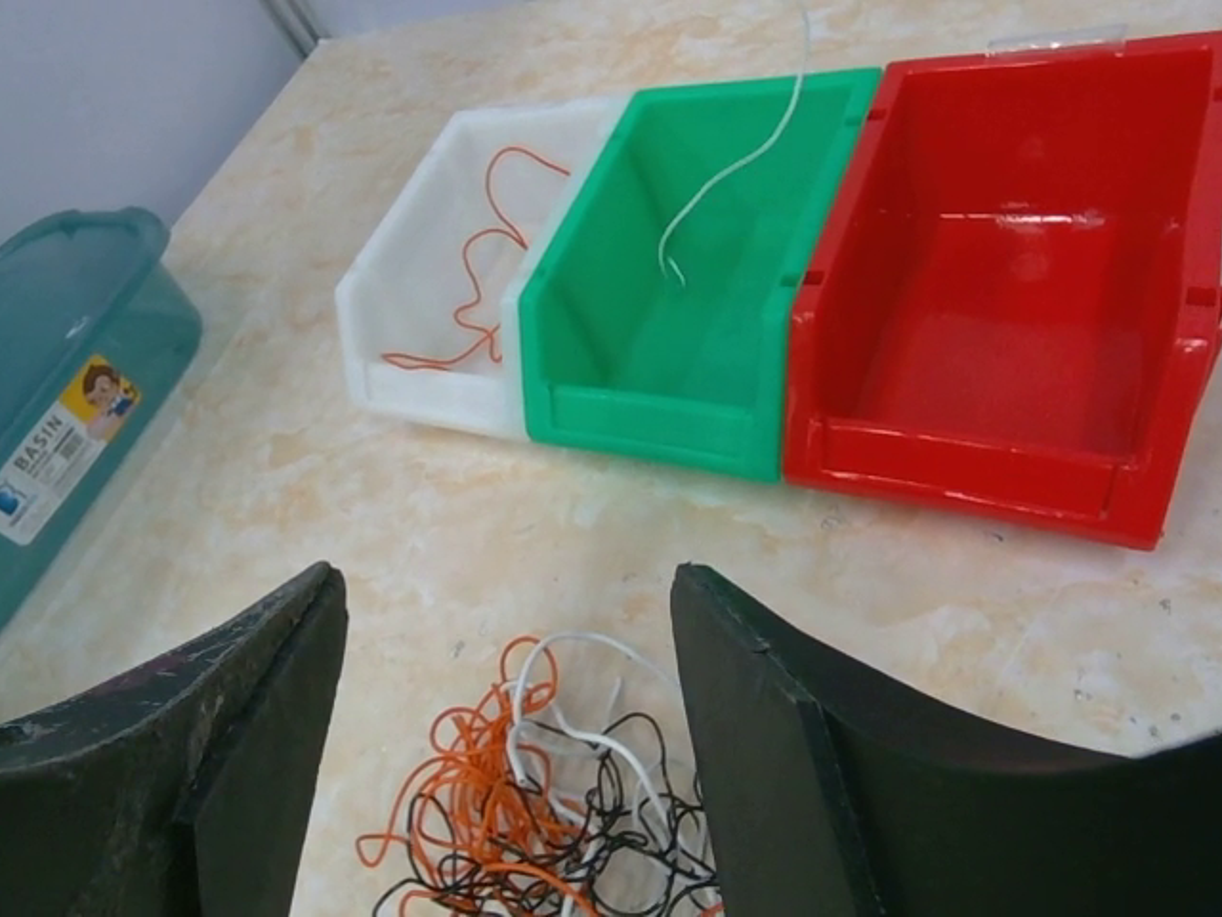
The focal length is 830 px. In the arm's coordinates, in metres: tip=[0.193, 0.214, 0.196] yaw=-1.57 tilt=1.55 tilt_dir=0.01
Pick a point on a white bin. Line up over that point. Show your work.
White bin: pixel (405, 285)
Where the gripper would land: (747, 834)
Error right in the image ≈ -0.130 m
Error up in the image ≈ 0.288 m
Image right, in the arm's axes = (cos(yaw), sin(yaw)) = (cos(-1.57), sin(-1.57)) = (0.001, -1.000)
Image up, in the arm's axes = (-sin(yaw), cos(yaw)) = (1.000, 0.001)
Move = error right · image right + error up · image up = -0.130 · (0.001, -1.000) + 0.288 · (1.000, 0.001) = (0.288, 0.130) m
New position = tip + move = (0.193, 0.214) + (0.288, 0.130) = (0.481, 0.344) m
Distance to move = √(0.288² + 0.130²) = 0.316 m
Lined up to begin with (within 0.02 m)? 0.316 ≥ 0.02, so no
